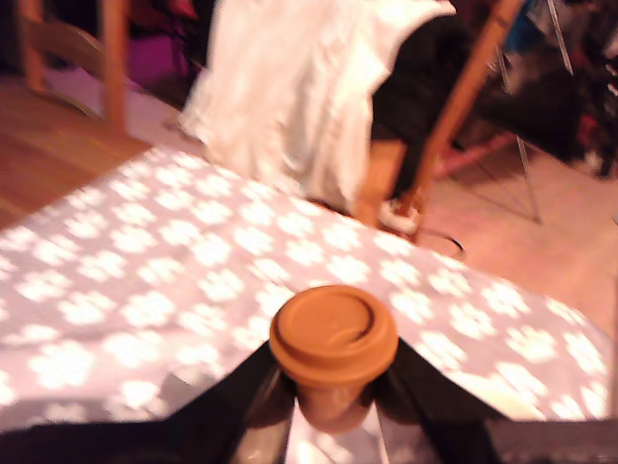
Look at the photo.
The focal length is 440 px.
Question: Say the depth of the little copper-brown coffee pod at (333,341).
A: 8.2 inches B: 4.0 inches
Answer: B

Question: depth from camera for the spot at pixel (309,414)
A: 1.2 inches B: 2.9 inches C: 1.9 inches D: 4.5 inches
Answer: D

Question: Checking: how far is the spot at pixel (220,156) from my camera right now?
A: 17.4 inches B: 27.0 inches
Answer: B

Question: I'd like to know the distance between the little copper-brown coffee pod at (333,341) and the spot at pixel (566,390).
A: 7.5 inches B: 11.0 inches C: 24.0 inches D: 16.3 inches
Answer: B

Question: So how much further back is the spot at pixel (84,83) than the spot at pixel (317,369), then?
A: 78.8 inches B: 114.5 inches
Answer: A

